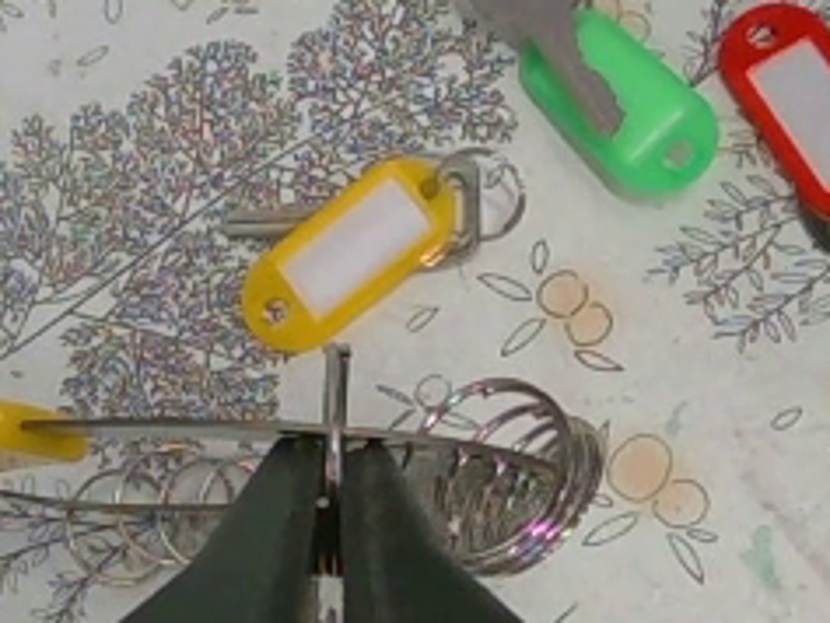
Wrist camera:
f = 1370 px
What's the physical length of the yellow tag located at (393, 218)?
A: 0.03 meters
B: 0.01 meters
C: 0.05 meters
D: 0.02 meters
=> C: 0.05 meters
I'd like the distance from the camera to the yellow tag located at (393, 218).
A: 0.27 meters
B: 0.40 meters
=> A: 0.27 meters
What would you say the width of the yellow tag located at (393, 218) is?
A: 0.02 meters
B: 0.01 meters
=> A: 0.02 meters
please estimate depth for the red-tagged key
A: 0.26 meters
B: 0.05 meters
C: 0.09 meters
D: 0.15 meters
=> A: 0.26 meters
